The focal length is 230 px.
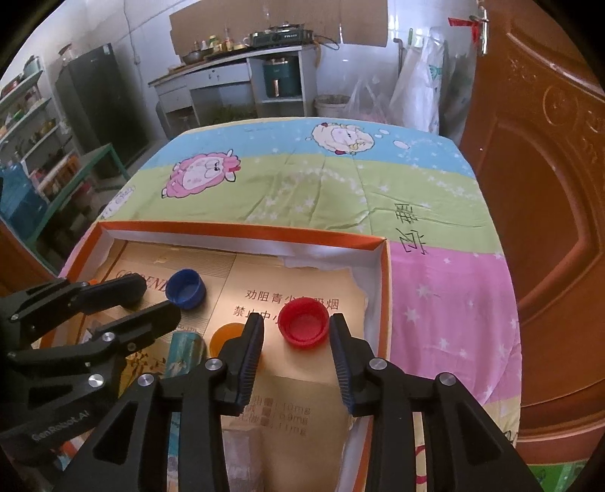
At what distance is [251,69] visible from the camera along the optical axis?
1060mm

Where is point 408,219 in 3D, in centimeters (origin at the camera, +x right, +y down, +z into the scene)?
(10.1, -3.6, 19.5)

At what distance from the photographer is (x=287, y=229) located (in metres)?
0.15

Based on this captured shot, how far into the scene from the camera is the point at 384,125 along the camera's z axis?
0.32m

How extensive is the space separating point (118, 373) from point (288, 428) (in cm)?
9.4

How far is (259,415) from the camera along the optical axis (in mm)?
112

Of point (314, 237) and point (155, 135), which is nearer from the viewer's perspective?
point (314, 237)

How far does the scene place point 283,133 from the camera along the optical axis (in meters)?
0.32

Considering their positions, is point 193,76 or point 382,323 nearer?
point 382,323

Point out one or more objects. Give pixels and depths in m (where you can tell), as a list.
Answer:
- teal flat pack (184, 352): 0.122 m
- brown door (548, 189)
- shallow orange-rimmed box (242, 229): 0.162 m
- blue cap (186, 290): 0.163 m
- orange cap (226, 336)
- red cap (303, 321): 0.141 m

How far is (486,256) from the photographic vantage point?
0.16m

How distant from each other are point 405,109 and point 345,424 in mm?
1267

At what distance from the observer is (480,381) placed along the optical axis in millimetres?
107

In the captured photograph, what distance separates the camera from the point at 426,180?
0.749 ft

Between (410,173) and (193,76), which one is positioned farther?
(193,76)

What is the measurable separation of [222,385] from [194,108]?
73.37 inches

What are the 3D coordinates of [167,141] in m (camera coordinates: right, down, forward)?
(-1.426, -1.286, 2.027)

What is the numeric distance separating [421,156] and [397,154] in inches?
1.41
